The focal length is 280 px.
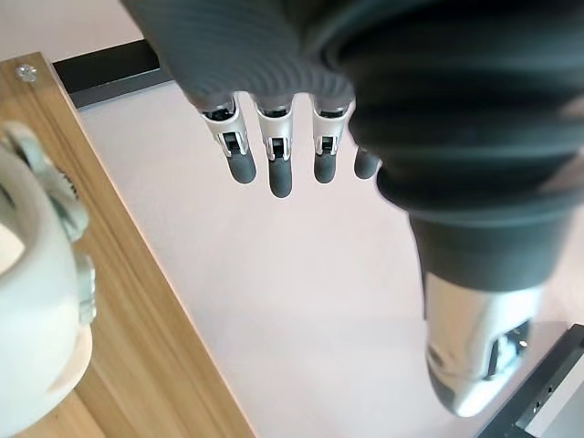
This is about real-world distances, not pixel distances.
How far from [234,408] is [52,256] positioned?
5.24 inches

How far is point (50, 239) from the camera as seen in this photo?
0.324 feet

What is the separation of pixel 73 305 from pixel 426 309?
0.124 m

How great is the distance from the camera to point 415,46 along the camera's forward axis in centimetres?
4.1

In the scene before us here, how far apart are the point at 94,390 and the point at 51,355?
5.5 cm

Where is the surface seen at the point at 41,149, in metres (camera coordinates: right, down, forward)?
(-0.126, -0.038, 0.133)

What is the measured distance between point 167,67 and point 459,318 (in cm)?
9.0

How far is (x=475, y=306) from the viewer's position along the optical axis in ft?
0.199

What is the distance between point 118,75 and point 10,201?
0.108 metres

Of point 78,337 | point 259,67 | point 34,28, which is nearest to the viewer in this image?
point 259,67

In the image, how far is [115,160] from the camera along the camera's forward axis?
0.180 m

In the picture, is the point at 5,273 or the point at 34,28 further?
the point at 34,28

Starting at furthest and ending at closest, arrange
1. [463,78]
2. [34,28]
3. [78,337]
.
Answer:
[34,28], [78,337], [463,78]

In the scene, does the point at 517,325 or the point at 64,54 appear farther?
the point at 64,54

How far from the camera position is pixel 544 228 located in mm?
50

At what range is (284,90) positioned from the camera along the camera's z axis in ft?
0.225

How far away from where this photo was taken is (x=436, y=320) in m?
0.070

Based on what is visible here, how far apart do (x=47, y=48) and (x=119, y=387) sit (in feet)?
0.630

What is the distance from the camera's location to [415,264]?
32.6 cm

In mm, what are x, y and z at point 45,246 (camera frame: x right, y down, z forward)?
(-89, 7, 96)

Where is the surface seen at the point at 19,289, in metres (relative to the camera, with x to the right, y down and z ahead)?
(-0.088, 0.020, 0.085)

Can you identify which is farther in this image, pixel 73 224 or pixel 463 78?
pixel 73 224

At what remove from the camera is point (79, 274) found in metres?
0.117
